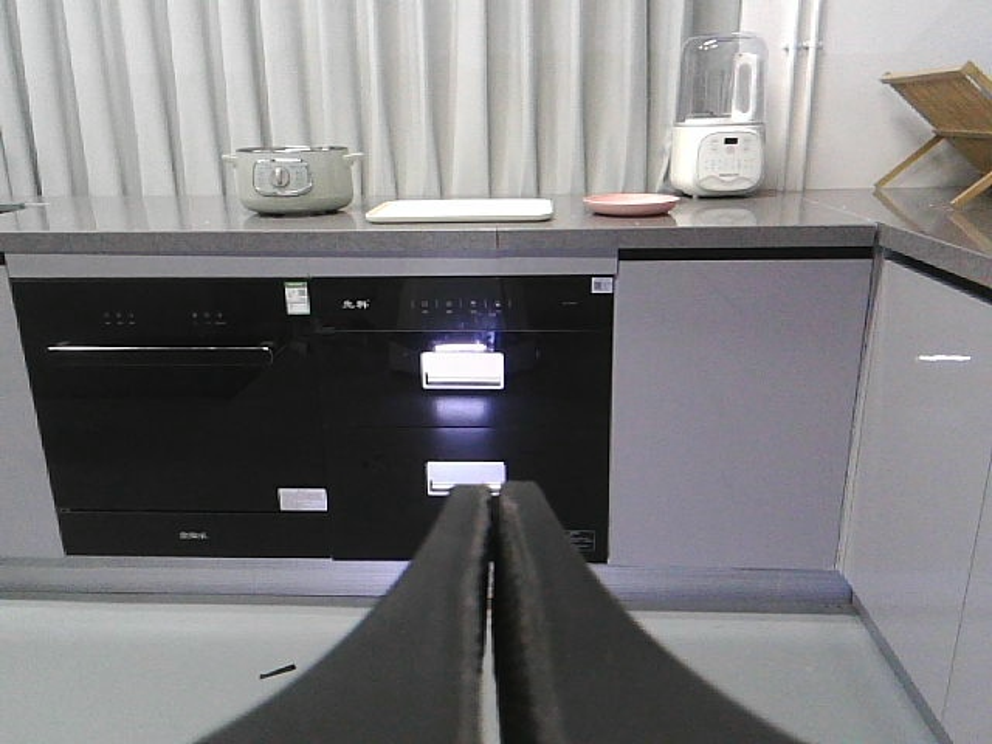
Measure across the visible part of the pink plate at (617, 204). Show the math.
Real size ≈ 18.0 cm
Endpoints: (585, 204), (676, 204)
Size in the image = 676 - 585 = 91 px
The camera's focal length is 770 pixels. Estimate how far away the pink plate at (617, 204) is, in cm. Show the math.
Distance = focal length * real size / size in the image = 770 * 18.0 / 91 = 152.3 cm
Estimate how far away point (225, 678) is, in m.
1.468
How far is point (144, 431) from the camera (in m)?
1.580
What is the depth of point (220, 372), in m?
1.533
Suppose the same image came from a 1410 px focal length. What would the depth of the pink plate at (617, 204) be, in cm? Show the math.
Distance = focal length * real size / size in the image = 1410 * 18.0 / 91 = 278.9 cm
